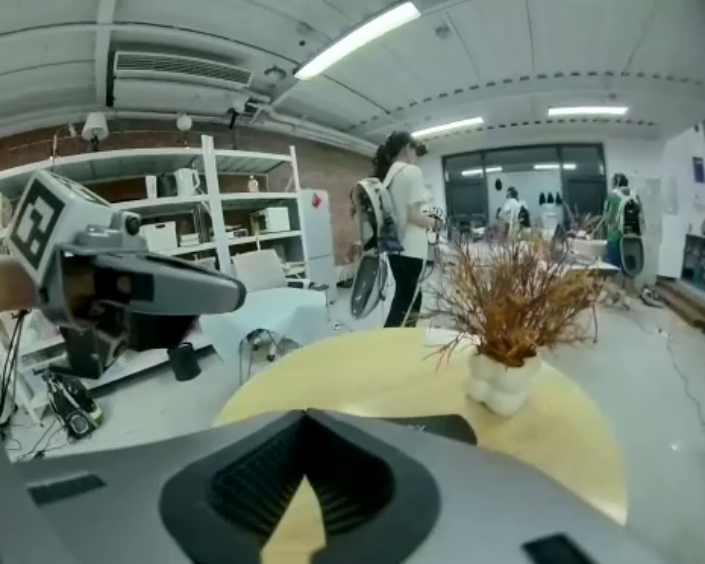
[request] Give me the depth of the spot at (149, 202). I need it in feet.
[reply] 4.2 feet
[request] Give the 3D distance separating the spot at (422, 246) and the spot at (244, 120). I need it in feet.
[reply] 8.6 feet
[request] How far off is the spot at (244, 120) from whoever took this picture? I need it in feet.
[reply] 7.5 feet
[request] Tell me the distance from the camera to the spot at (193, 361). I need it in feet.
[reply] 4.9 feet
